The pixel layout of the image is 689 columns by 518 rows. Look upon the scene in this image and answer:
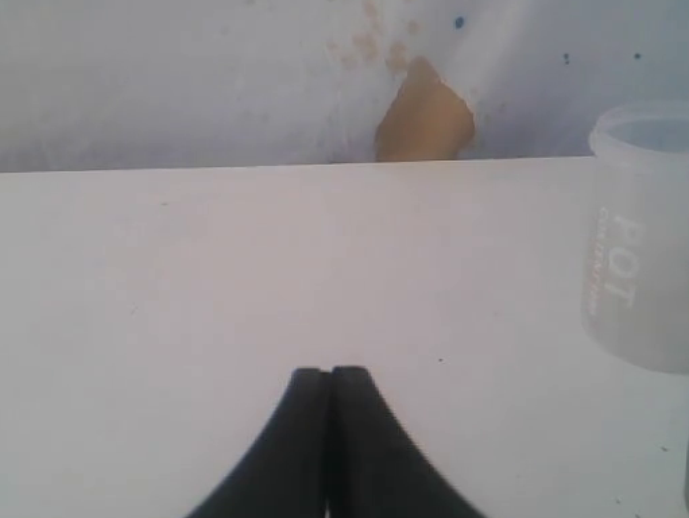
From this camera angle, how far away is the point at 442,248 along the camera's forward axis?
0.551m

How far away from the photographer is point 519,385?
0.408m

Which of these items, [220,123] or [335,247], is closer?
[335,247]

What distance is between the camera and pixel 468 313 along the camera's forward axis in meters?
0.473

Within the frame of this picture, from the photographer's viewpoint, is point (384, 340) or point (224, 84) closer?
point (384, 340)

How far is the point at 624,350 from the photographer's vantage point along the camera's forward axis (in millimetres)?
427

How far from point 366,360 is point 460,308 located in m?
0.089

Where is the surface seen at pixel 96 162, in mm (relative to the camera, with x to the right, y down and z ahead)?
(-273, -106, 719)

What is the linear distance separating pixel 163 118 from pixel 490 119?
1.136 feet

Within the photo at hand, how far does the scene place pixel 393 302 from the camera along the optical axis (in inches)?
19.10

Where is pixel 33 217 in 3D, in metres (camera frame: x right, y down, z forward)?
(-0.290, -0.038, 0.611)

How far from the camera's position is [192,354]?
1.430ft

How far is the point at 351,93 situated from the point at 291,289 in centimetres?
27.3

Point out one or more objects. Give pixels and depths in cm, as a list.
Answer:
- faint translucent cup [665,236]: 37.5 cm

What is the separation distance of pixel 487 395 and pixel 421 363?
0.046 m

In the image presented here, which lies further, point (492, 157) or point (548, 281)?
point (492, 157)

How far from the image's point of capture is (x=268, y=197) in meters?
0.639

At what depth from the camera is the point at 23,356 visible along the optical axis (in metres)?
0.437
